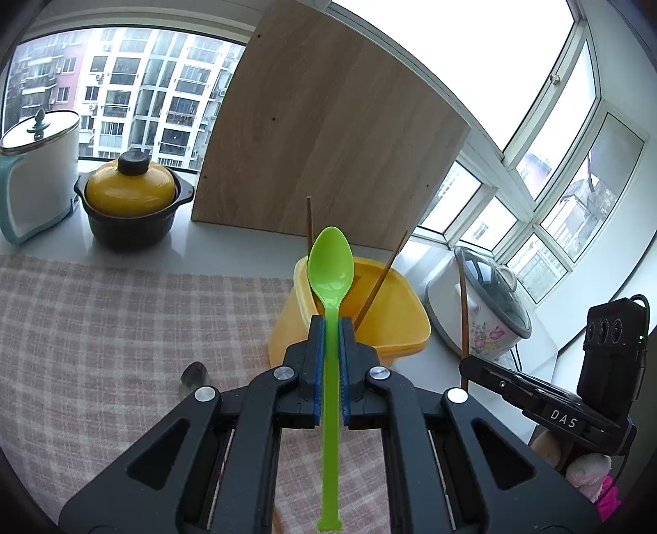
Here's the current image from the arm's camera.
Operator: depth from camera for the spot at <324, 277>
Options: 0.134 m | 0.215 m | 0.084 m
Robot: 0.134 m
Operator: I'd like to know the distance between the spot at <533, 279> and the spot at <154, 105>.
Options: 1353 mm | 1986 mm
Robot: 1986 mm
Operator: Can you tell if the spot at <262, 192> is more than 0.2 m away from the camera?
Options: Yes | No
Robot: Yes
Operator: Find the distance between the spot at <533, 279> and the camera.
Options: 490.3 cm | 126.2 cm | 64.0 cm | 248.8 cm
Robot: 126.2 cm
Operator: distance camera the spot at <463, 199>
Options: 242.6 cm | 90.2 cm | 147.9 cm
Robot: 90.2 cm
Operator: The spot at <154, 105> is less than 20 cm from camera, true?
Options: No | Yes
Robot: No
